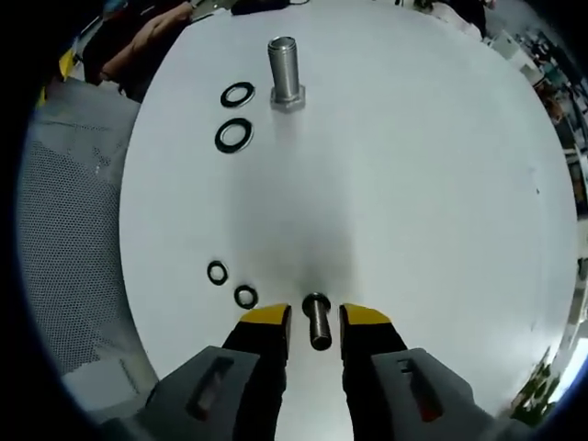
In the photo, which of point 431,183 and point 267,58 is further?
point 267,58

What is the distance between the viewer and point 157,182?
147 millimetres

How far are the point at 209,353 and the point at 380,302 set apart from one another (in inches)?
4.89

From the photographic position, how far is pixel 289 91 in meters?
0.13

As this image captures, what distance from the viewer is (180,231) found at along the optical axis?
0.14m

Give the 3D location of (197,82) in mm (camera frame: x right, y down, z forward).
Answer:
(-133, -167, 163)

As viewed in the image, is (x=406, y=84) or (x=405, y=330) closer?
(x=405, y=330)

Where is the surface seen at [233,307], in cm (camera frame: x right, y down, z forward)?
(-5.8, 6.9, 13.4)

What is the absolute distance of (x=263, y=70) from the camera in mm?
161

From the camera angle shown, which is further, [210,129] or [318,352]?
[210,129]

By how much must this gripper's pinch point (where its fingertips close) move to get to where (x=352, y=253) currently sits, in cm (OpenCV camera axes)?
(2.2, -3.1, 1.0)

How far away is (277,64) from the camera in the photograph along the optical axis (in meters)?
0.10

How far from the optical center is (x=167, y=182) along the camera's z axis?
0.15 meters

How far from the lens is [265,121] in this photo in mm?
152

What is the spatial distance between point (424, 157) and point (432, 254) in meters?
0.09

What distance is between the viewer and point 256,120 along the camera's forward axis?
152 millimetres

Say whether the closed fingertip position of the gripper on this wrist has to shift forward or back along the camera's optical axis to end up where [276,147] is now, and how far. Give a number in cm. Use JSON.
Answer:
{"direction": "forward", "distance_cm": 2.1}

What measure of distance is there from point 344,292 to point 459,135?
204mm

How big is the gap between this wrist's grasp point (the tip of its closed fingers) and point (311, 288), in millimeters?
12

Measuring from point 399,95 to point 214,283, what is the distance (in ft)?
0.81

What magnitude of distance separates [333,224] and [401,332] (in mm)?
110

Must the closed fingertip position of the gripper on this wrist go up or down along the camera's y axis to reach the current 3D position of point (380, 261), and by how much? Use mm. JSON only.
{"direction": "up", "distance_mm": 24}

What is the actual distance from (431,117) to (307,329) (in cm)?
23.2

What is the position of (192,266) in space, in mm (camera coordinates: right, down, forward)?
(-95, 39, 138)

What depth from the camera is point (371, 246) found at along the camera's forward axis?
13.8 cm
